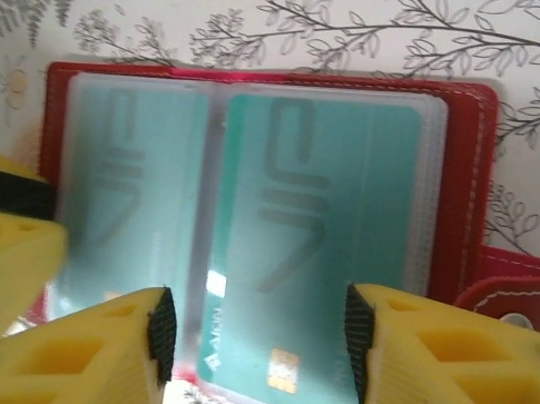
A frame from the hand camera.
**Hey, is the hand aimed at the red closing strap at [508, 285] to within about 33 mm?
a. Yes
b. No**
b.

